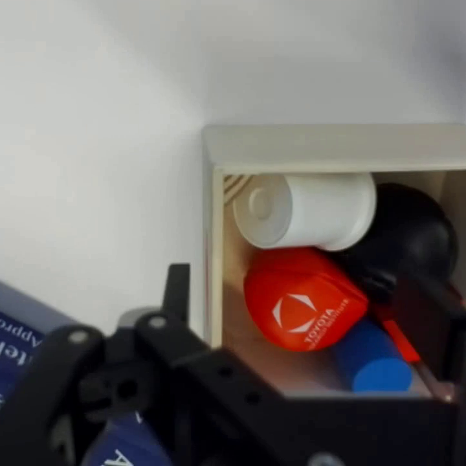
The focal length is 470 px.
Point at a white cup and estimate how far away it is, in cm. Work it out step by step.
Position in the image: (294, 209)
Edges: (234, 214), (374, 211)
Size in pixels = √((374 − 234)² + (214 − 211)²) = 140 px
Actual size ≈ 6.3 cm
Depth = focal length × actual size / size in pixels = 470 × 6.3 / 140 = 21.1 cm
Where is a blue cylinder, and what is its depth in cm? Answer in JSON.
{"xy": [375, 371], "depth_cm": 22.1}
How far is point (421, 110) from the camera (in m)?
0.230
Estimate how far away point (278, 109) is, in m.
0.226
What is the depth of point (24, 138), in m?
0.223
